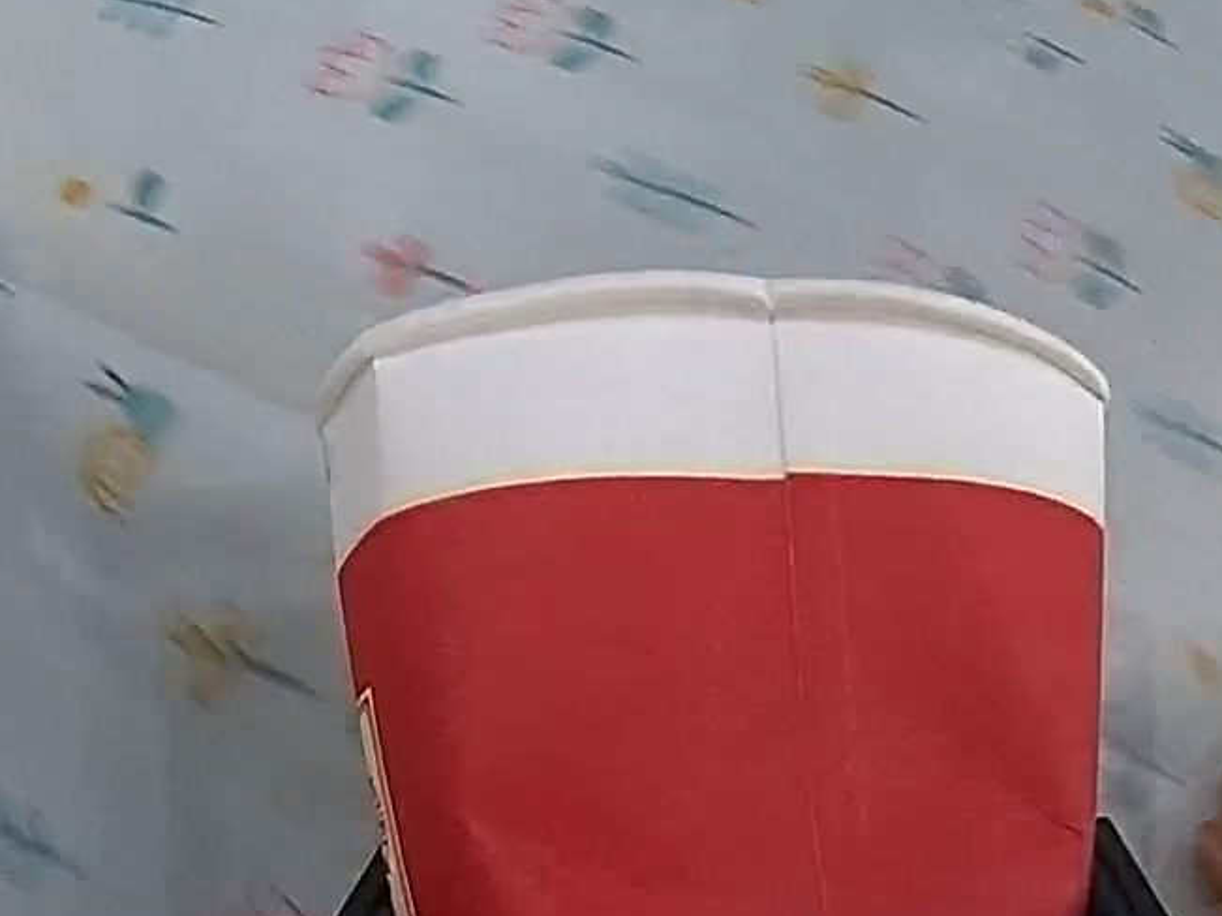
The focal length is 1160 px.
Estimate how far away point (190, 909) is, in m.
0.134
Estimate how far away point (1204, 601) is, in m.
0.181
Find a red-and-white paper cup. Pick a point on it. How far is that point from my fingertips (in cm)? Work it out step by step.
Where the fingertips would meet: at (737, 841), depth ≈ 13.1 cm
Red-and-white paper cup: at (719, 584), depth ≈ 10.0 cm
Forward = object depth - fingertip depth = 10.0 - 13.1 = -3.1 cm
Right of the fingertips ≈ -0.1 cm
Down from the fingertips ≈ -3.1 cm
Total distance = √(forward² + right² + down²) = √((-3.1)² + (-0.1)² + (-3.1)²) = 4.4 cm
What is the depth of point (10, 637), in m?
0.137
